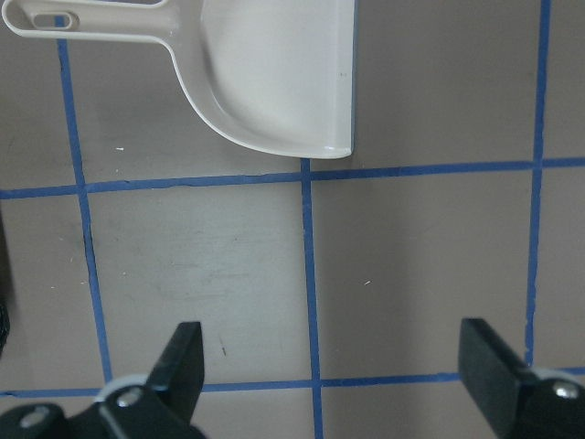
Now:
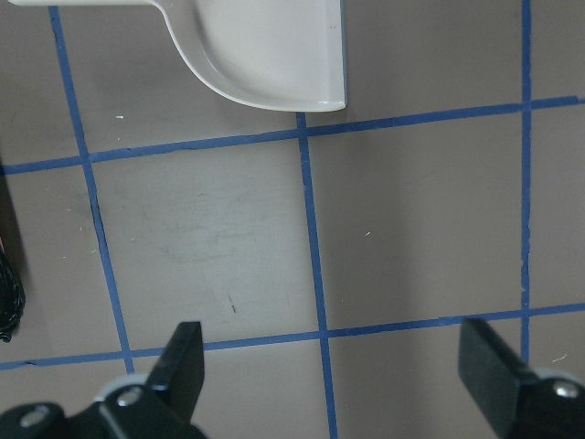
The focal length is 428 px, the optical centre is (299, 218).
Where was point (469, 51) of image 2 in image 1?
[481, 105]
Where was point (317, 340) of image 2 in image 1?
[309, 389]
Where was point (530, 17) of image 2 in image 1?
[545, 75]
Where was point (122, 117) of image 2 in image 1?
[122, 149]
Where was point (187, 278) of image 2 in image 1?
[178, 317]
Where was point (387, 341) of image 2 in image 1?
[380, 395]
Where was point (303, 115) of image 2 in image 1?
[308, 160]
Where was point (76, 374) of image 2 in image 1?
hidden
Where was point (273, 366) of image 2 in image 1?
[261, 413]
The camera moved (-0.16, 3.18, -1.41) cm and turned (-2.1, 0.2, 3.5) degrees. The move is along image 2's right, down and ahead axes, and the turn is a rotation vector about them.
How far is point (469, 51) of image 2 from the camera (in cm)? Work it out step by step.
In image 1: (481, 105)
Lens distortion: small
Without the rotation = (481, 105) rotated by (2.1, -0.2, -3.5) degrees = (473, 77)
Parallax in y = 77 - 51 = 26 px
Pixels from centre = 77 - 218 = -141 px
Depth = (focal length * move down - pixels from centre * move ahead) / parallax = (428 * 3.18 - (-141) * (-1.41)) / 26 = (1361.04 - 198.81) / 26 = 1162.23 / 26 = 44.7 cm
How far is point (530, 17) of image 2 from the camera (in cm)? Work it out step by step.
In image 1: (545, 75)
Lens distortion: small
Without the rotation = (545, 75) rotated by (2.1, -0.2, -3.5) degrees = (537, 43)
Parallax in y = 43 - 17 = 26 px
Pixels from centre = 43 - 218 = -175 px
Depth = (focal length * move down - pixels from centre * move ahead) / parallax = (428 * 3.18 - (-175) * (-1.41)) / 26 = (1361.04 - 246.75) / 26 = 1114.29 / 26 = 42.9 cm
